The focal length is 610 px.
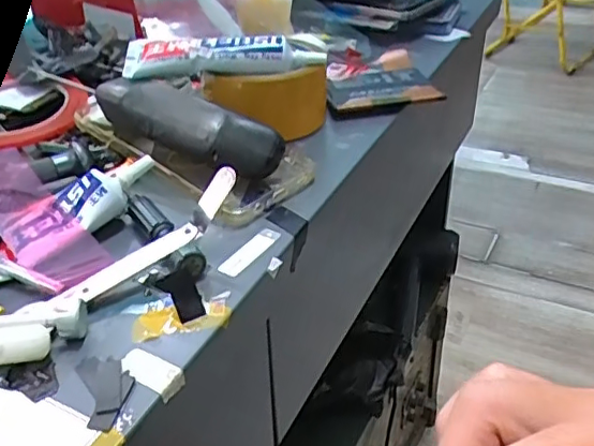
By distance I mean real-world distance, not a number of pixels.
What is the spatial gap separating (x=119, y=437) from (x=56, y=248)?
0.428 ft

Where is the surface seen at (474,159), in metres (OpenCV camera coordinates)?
(0.603, -0.217, 2.081)

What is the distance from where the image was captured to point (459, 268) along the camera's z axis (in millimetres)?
1525

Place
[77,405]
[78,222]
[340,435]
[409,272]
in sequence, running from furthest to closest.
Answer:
[409,272] → [340,435] → [78,222] → [77,405]

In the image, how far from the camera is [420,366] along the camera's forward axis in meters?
0.94

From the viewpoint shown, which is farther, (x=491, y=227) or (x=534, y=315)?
(x=491, y=227)

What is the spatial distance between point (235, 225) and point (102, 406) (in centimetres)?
14.0

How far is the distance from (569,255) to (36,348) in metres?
1.48

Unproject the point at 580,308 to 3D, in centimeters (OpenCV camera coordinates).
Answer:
(63.4, 19.0, 136.9)

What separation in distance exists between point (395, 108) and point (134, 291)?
25.9cm

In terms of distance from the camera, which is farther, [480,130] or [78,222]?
[480,130]

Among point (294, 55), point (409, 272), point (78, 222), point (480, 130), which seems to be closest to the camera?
point (78, 222)

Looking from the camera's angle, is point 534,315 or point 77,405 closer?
point 77,405

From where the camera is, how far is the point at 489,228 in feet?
5.42

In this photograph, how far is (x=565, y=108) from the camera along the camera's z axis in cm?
255.6

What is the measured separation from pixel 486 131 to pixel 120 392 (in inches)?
87.78

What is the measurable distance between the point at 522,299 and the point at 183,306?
1.25m

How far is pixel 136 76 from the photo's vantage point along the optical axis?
16.56 inches

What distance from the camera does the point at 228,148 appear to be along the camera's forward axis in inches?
14.79

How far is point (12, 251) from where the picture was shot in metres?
0.33

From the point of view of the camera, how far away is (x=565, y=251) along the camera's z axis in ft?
5.07

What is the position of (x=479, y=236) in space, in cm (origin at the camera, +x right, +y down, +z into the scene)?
(48.9, 3.6, 163.7)

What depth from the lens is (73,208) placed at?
0.35 m
